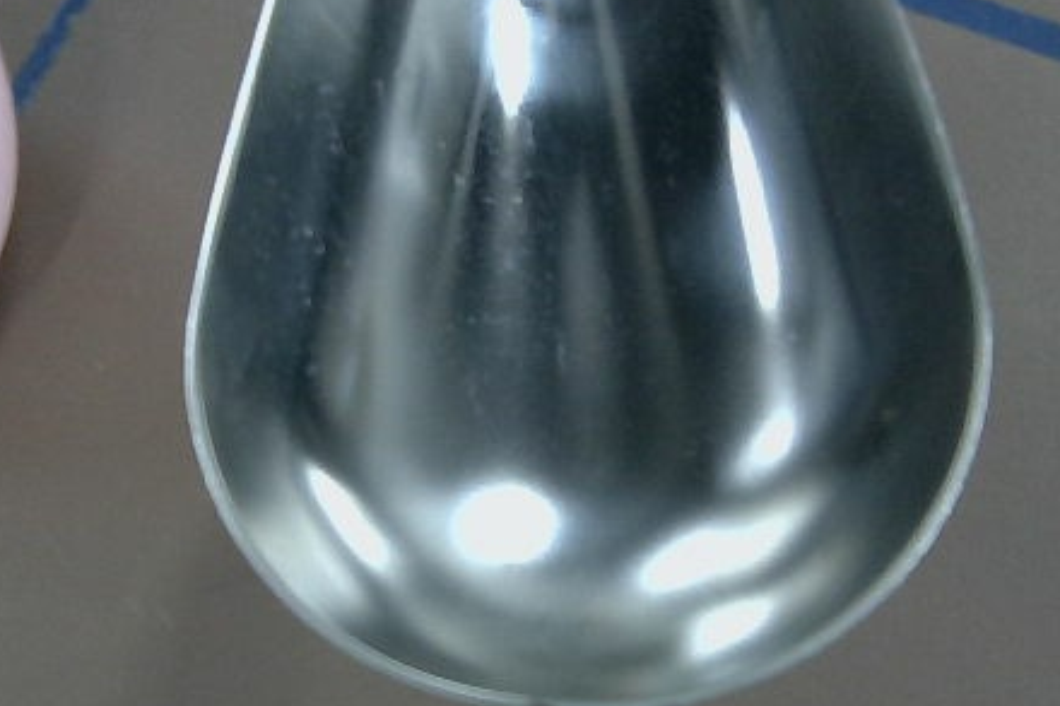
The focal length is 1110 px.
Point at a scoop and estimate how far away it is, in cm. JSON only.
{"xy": [589, 331], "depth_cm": 12.3}
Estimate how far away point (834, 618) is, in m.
0.108
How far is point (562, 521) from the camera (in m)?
0.117
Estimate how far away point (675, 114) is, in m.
0.132
